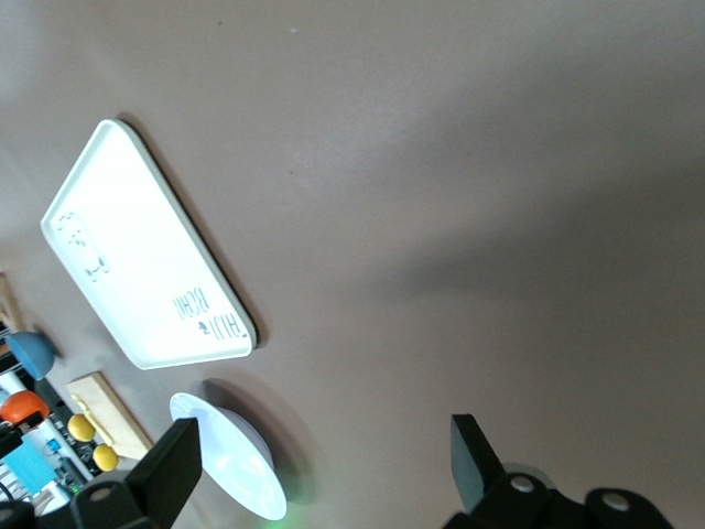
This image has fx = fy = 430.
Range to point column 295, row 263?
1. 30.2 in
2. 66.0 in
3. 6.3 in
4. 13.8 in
4

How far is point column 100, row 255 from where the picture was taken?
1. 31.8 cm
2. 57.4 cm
2

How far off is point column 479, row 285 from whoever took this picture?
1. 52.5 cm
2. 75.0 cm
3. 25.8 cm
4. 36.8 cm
3

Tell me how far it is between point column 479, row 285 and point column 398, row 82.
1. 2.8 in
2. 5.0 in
2

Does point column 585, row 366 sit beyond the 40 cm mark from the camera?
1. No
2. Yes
1

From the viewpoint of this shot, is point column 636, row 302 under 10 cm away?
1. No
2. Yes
1

